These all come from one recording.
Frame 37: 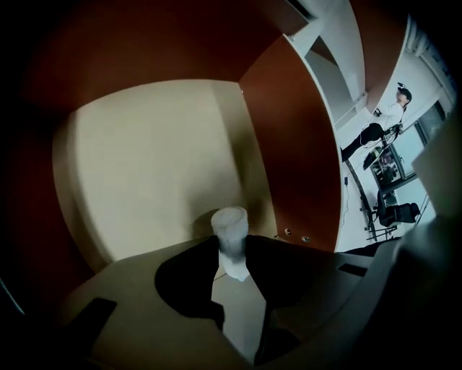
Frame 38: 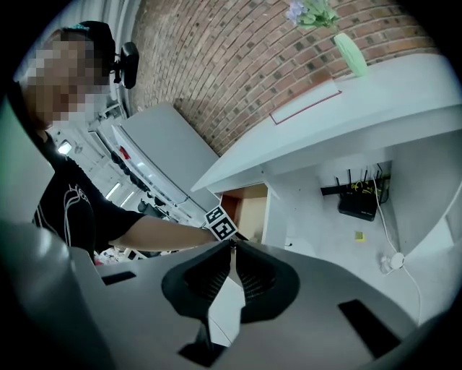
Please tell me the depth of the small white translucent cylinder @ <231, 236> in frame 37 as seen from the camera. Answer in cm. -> 9.2 cm
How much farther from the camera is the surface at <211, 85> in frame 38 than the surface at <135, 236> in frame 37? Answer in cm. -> 56.7 cm
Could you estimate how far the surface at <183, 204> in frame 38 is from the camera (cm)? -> 102.7 cm
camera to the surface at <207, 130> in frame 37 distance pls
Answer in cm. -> 13.4 cm
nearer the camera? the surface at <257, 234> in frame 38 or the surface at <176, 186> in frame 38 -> The surface at <257, 234> in frame 38
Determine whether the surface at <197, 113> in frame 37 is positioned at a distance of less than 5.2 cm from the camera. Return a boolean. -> False
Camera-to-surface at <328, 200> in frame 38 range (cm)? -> 71.6 cm
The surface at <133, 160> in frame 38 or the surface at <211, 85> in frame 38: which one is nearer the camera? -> The surface at <211, 85> in frame 38
